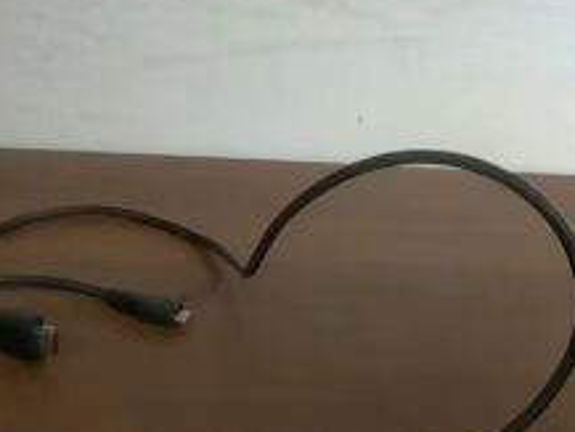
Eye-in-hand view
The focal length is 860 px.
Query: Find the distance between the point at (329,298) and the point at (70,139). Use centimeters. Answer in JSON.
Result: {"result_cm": 25.1}
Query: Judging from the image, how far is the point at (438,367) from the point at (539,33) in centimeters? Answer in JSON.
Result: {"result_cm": 29.6}
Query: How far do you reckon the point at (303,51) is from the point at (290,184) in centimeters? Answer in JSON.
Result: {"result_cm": 9.3}
